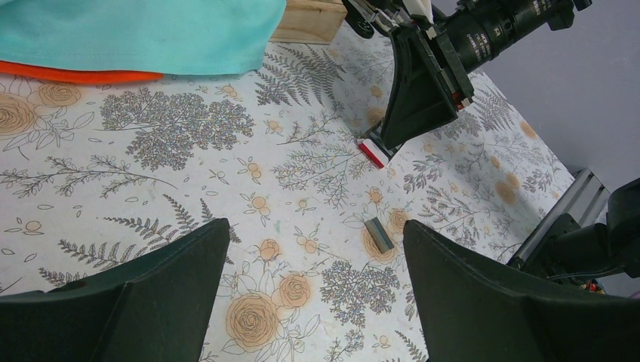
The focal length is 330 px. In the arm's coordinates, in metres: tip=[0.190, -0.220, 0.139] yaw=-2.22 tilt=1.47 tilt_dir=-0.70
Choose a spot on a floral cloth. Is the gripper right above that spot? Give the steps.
Floral cloth: pixel (136, 160)
Where the gripper would land: (247, 294)
Error right in the picture ≈ -0.104 m
Error up in the picture ≈ 0.094 m
Picture right, in the arm's axes = (cos(yaw), sin(yaw)) = (cos(-2.22), sin(-2.22)) = (-0.605, -0.797)
Picture up, in the arm's axes = (-sin(yaw), cos(yaw)) = (0.797, -0.605)
Move = error right × picture right + error up × picture up = -0.104 × (-0.605, -0.797) + 0.094 × (0.797, -0.605) = (0.138, 0.026) m
Goal = tip + move = (0.190, -0.220) + (0.138, 0.026) = (0.328, -0.194) m
Length of the move = √(0.138² + 0.026²) = 0.140 m
Lined up (within 0.02 m)? 0.140 ≥ 0.02, so no
